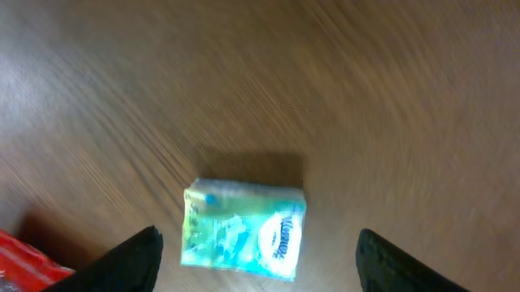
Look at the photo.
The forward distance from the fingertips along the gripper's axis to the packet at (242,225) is 5.2 cm.
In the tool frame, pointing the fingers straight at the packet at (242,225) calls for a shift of 0.9 cm left and 3.9 cm down.
